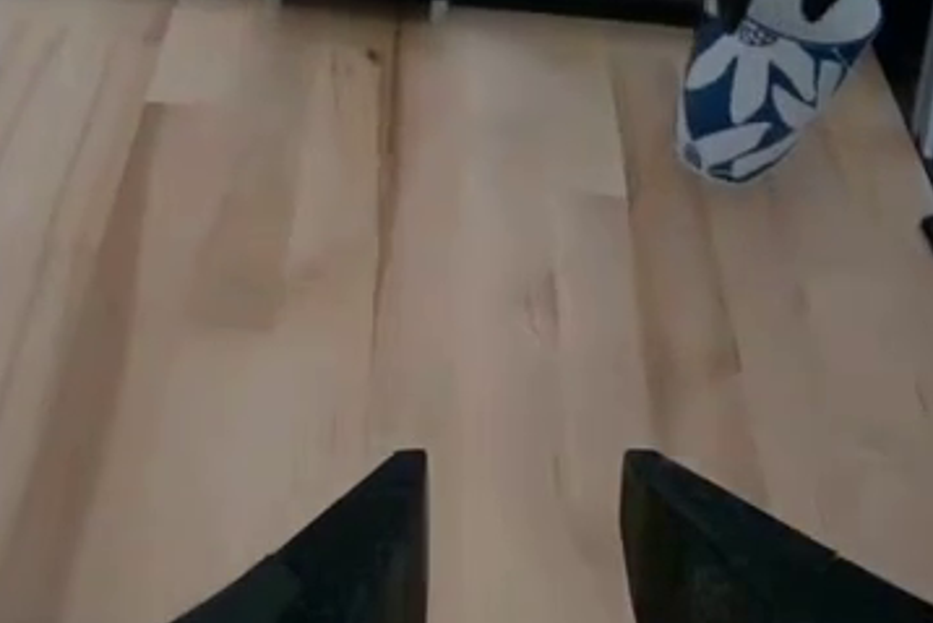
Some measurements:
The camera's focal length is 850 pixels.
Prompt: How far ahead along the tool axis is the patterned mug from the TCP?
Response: 348 mm.

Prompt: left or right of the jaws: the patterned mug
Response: Right.

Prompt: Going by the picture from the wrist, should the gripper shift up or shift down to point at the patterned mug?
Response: Up.

